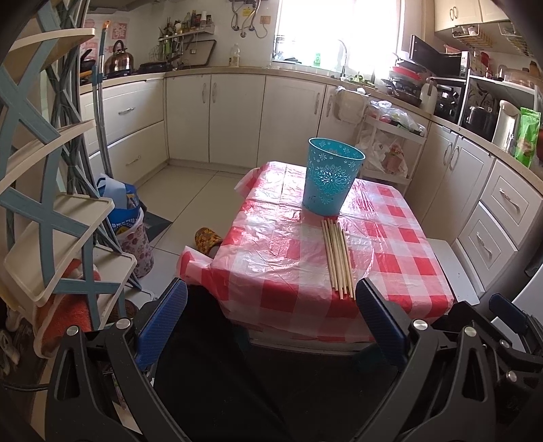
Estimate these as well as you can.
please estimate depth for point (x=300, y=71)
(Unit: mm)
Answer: 1409
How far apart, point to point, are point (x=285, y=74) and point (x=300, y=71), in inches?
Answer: 21.4
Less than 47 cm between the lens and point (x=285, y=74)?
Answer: nope
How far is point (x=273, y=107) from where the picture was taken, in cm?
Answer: 118.1
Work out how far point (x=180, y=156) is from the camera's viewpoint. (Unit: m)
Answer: 1.490
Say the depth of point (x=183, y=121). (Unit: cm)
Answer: 130.6
